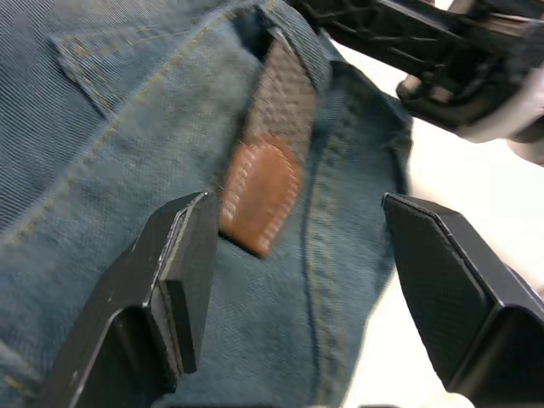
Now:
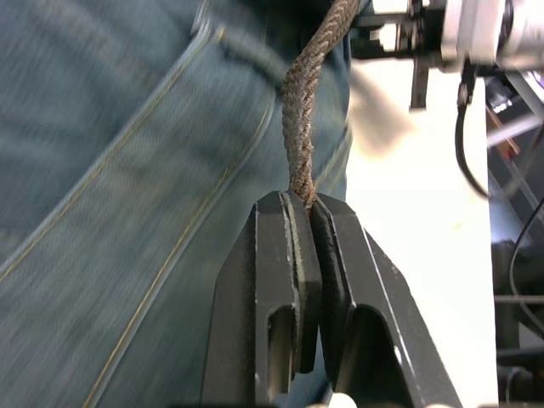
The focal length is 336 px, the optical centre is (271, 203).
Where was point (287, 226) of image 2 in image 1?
moved
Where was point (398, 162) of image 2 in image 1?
hidden
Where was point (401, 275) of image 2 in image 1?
on the gripper
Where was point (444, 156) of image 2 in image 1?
[527, 239]
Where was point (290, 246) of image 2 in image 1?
moved
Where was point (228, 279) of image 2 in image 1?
on the gripper
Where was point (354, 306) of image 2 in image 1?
on the gripper
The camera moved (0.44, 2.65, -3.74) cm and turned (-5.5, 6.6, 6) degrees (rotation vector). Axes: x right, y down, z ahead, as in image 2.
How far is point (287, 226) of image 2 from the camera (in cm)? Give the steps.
Match in image 1: it moved, so can't triangulate
Depth ≈ 7.2 cm
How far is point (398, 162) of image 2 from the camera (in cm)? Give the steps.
Match in image 1: hidden, so can't triangulate
Depth ≈ 26.4 cm
